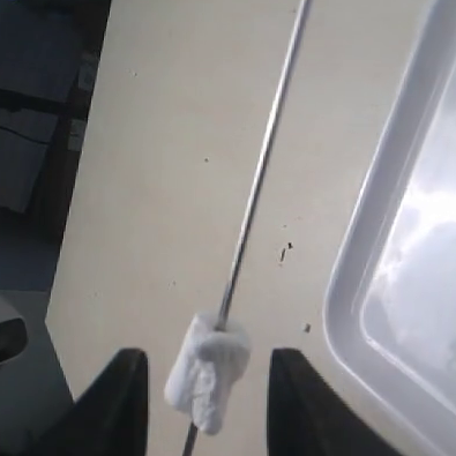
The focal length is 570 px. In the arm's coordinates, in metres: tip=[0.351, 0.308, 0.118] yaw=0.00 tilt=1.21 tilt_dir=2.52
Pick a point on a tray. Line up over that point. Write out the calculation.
Tray: at (453, 311)
Going straight down, the gripper lands: right of the image
Gap right in the image ≈ -0.047 m
Gap up in the image ≈ 0.026 m
Image right, in the arm's axes = (cos(yaw), sin(yaw)) = (cos(0.00), sin(0.00)) = (1.000, 0.000)
Image up, in the arm's axes = (-sin(yaw), cos(yaw)) = (0.000, 1.000)
Move = gap right × image right + gap up × image up = -0.047 × (1.000, 0.000) + 0.026 × (0.000, 1.000) = (-0.047, 0.026) m
Goal = tip + move = (0.351, 0.308) + (-0.047, 0.026) = (0.304, 0.334) m
Length of the move = √((-0.047)² + 0.026²) = 0.054 m
Lined up before moving (within 0.02 m)? 0.054 ≥ 0.02, so no
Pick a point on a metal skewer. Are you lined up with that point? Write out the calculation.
Metal skewer: at (281, 91)
Going straight down, the gripper lands: right of the image
Gap right in the image ≈ -0.164 m
Gap up in the image ≈ 0.171 m
Image right, in the arm's axes = (cos(yaw), sin(yaw)) = (cos(0.00), sin(0.00)) = (1.000, 0.000)
Image up, in the arm's axes = (-sin(yaw), cos(yaw)) = (0.000, 1.000)
Move = gap right × image right + gap up × image up = -0.164 × (1.000, 0.000) + 0.171 × (0.000, 1.000) = (-0.164, 0.171) m
Goal = tip + move = (0.351, 0.308) + (-0.164, 0.171) = (0.187, 0.479) m
Length of the move = √((-0.164)² + 0.171²) = 0.237 m
Lined up (within 0.02 m)? 0.237 ≥ 0.02, so no
